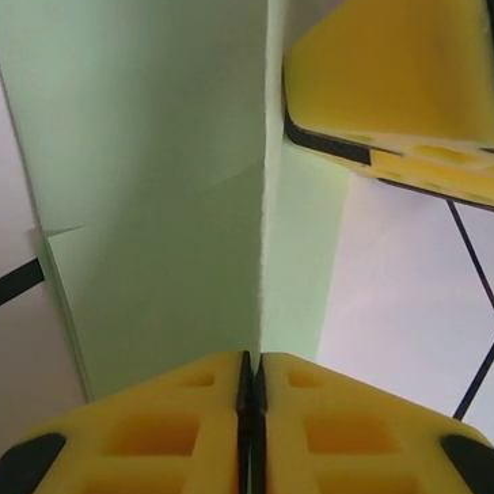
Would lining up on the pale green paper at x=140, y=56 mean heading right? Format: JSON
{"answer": false}
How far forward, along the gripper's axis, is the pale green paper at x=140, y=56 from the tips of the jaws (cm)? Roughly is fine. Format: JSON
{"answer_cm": 5}
